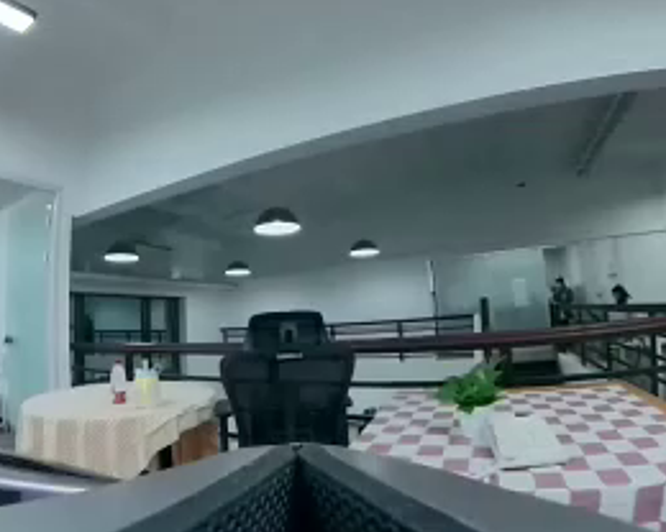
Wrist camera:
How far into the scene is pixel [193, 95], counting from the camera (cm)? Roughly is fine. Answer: 265cm
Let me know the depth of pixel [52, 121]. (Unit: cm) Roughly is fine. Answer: 291cm
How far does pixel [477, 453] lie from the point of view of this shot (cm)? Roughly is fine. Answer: 92cm
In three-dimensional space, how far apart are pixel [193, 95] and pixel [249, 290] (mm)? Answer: 3923mm
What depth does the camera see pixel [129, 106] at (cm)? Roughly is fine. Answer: 298cm
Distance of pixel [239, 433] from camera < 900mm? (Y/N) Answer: N
